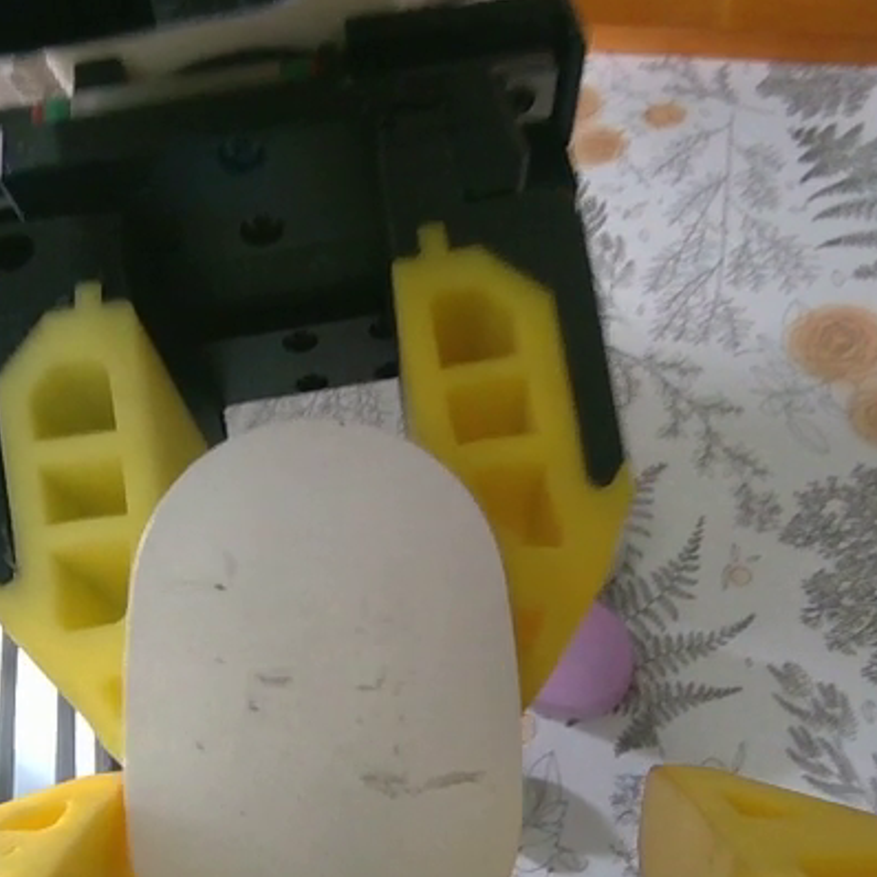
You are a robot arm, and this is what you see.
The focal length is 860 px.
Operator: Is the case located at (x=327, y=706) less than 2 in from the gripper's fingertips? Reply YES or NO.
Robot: YES.
